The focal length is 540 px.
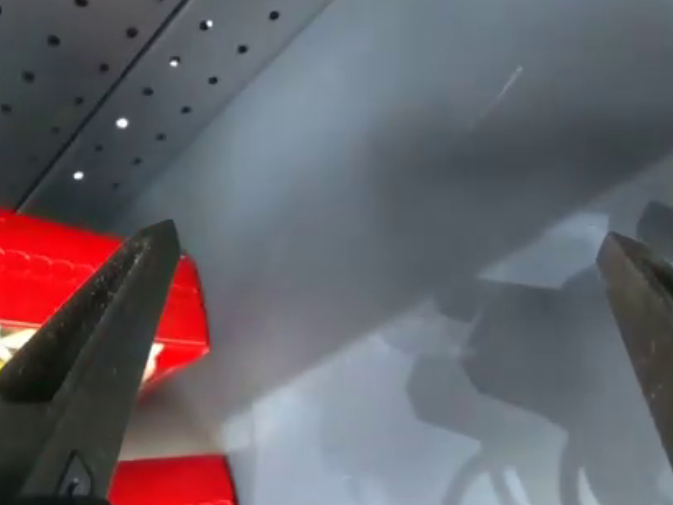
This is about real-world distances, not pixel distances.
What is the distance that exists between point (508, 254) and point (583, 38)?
0.266 feet

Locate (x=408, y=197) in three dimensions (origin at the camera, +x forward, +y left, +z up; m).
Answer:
(0.224, -0.030, 0.023)

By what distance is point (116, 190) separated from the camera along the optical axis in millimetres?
338

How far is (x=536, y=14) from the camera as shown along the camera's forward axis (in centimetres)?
20.6

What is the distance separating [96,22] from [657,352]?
254mm

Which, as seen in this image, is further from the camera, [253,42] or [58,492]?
[253,42]

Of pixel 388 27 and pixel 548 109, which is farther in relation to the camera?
pixel 388 27

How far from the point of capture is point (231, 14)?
260 millimetres

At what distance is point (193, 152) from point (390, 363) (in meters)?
0.178

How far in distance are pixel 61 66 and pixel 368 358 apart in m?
0.199

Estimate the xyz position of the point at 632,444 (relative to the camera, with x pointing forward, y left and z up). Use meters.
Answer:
(0.154, -0.088, -0.057)

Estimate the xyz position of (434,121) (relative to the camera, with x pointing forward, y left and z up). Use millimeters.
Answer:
(224, -41, 54)

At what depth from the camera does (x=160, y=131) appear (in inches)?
12.09

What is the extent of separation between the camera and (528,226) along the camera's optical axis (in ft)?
0.623

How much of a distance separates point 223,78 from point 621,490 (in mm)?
254

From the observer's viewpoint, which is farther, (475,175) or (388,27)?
(388,27)

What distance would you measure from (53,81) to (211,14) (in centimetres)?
8.4

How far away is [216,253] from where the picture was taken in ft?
0.942

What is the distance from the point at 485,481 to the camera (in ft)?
0.584

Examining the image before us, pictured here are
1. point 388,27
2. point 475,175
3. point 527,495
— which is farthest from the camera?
point 388,27

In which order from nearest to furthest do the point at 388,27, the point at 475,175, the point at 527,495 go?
the point at 527,495 → the point at 475,175 → the point at 388,27

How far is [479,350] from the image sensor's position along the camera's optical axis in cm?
19.1

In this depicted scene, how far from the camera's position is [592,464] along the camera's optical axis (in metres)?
0.159
